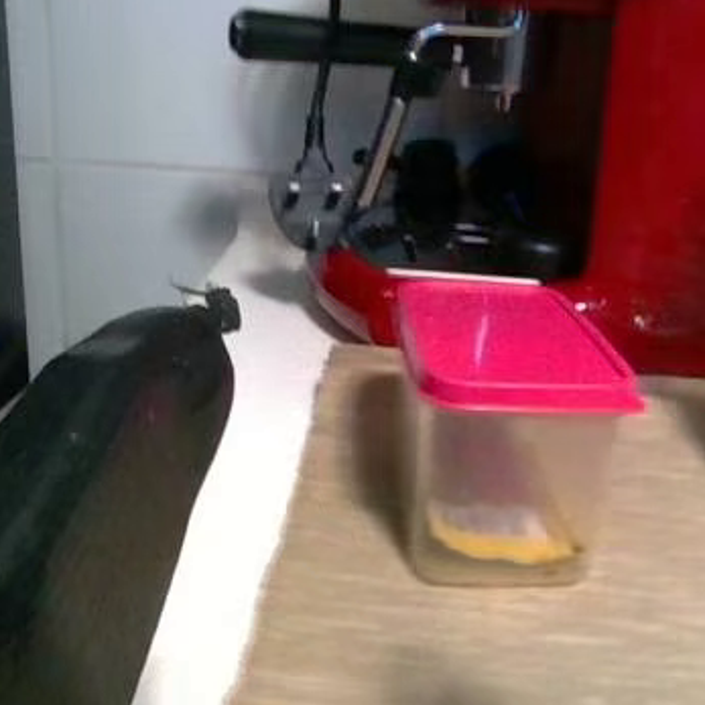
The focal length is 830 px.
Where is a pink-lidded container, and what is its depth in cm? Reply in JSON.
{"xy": [523, 395], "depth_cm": 21.7}
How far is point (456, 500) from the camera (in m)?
0.229
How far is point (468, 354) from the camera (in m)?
0.236
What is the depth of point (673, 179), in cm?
36.3
